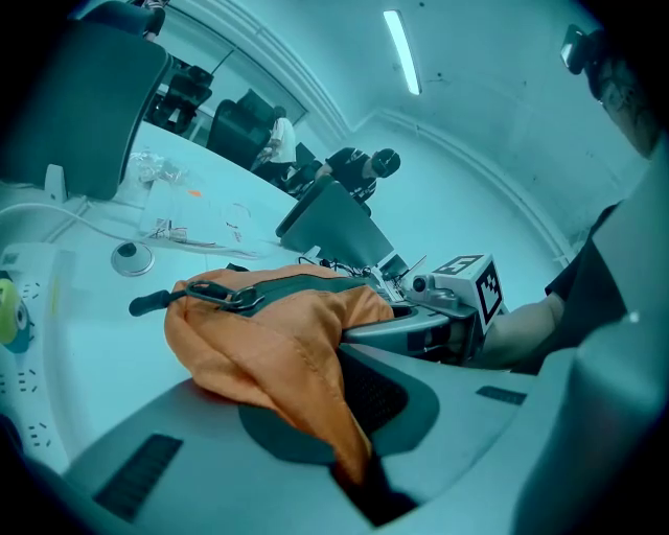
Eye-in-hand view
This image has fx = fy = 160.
* **camera range to the point at <453, 269>:** 16.0 centimetres
* **farther target (the point at <461, 259>, the point at <419, 265>):** the point at <419, 265>
* **straight-line distance the point at <202, 166> to the point at <453, 269>:** 73.4 centimetres
* **estimated depth of the point at <314, 125>:** 249.0 centimetres
* **deeper object, the point at <202, 166> vs the point at <381, 217>:** the point at <381, 217>
* **measured depth of the point at <210, 255>:** 25.3 centimetres
* **the point at <210, 255> / the point at <381, 217> distance:** 238.5 centimetres
